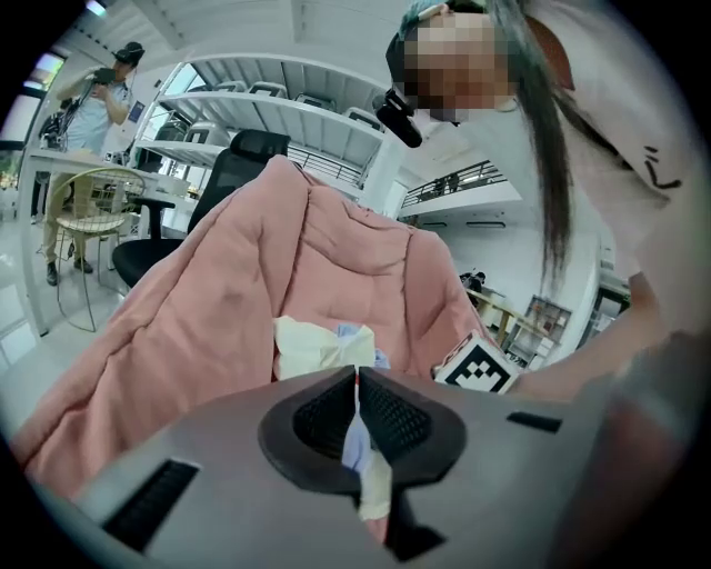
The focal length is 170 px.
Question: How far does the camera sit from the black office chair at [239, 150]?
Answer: 25.6 inches.

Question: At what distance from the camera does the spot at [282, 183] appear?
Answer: 12.7 inches.

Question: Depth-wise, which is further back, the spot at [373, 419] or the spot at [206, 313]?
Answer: The spot at [206, 313].

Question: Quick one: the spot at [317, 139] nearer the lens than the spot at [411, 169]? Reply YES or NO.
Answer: YES.

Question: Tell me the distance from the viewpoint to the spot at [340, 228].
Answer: 16.9 inches.

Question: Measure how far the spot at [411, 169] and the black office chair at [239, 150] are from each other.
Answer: 294.2 inches.

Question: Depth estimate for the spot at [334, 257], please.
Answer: 17.2 inches.

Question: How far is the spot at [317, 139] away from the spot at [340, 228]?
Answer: 49.8 inches.

